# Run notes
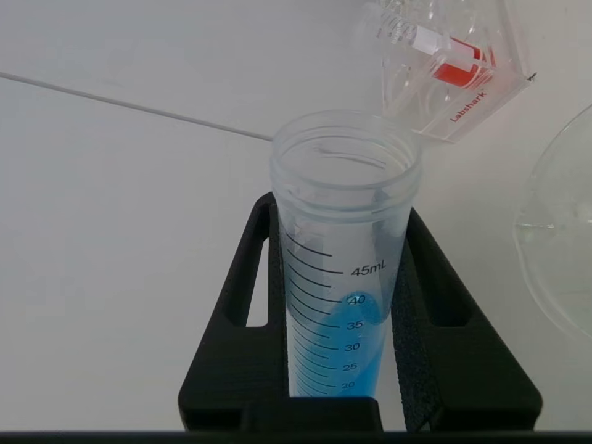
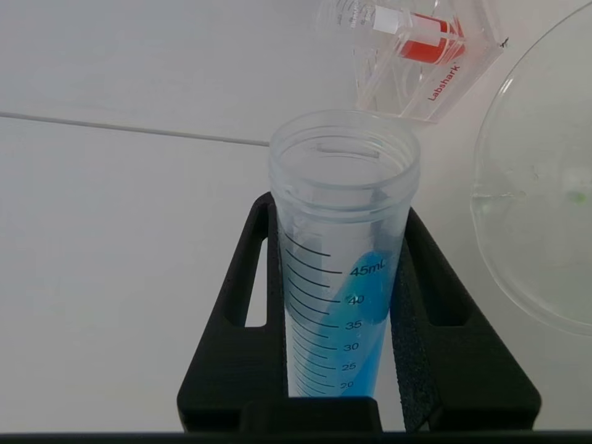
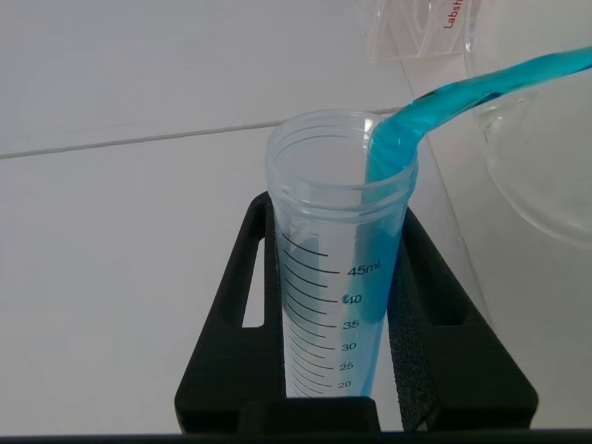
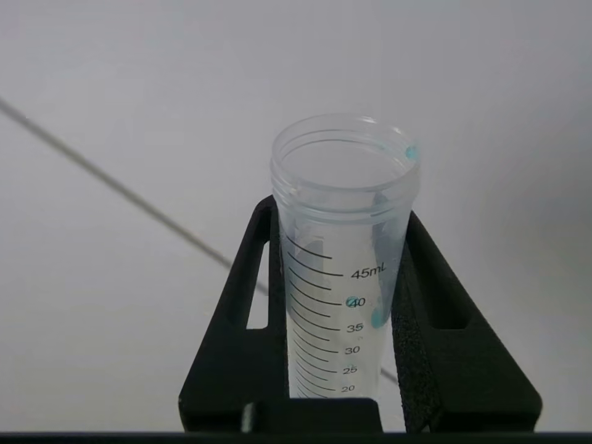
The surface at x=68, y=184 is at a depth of 31.2 cm.
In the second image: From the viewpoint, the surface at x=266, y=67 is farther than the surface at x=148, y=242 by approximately 8.7 cm.
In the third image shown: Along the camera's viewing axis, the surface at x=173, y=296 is 35.0 cm out.
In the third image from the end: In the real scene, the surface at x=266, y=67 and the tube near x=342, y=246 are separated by 39.7 cm, point to point.
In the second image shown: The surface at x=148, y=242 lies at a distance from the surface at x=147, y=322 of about 7.1 cm.
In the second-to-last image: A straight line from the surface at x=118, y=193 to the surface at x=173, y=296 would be 11.8 cm long.
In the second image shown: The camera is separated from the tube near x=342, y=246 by 9.5 cm.
